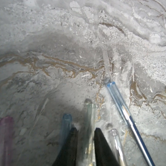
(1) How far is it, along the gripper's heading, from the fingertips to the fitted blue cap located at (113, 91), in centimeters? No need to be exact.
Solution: About 3 cm along the axis.
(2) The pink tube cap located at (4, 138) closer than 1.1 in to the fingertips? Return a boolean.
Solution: false
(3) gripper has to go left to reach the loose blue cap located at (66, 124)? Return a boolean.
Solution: true
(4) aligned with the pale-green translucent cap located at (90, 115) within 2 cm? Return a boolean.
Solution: true
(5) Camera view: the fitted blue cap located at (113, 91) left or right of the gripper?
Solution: It's right for the fitted blue cap located at (113, 91).
